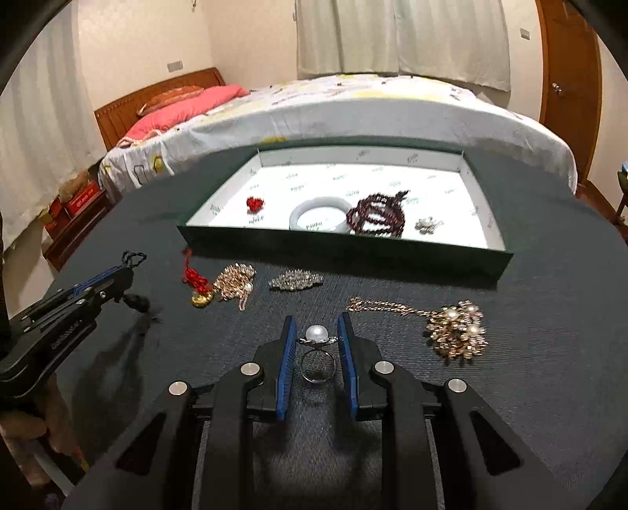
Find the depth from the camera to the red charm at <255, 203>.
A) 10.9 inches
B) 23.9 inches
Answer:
A
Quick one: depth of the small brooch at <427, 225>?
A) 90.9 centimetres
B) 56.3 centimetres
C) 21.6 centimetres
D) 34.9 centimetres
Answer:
C
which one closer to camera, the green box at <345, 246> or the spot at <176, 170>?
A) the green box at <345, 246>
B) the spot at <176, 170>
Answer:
A
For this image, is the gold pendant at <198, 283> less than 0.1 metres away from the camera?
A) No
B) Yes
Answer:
A
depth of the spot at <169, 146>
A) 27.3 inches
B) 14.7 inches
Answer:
A
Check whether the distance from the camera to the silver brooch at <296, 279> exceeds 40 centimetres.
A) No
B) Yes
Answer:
A
